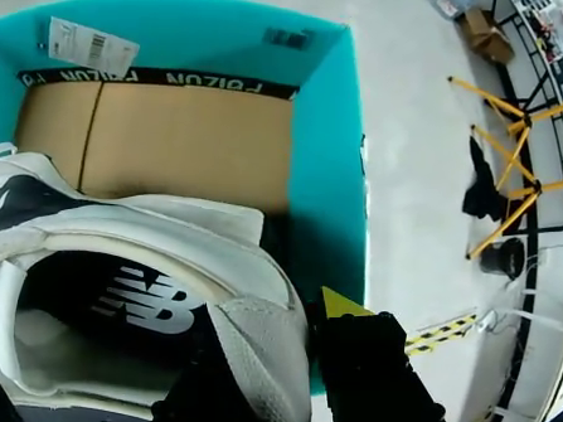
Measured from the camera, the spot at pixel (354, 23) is 1.33 metres away.
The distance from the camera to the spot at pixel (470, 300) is 1.39 metres.
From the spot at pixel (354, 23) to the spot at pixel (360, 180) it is 1.68 metres.
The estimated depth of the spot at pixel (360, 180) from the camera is 0.16 metres.
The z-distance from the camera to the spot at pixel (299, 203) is 0.27 metres.
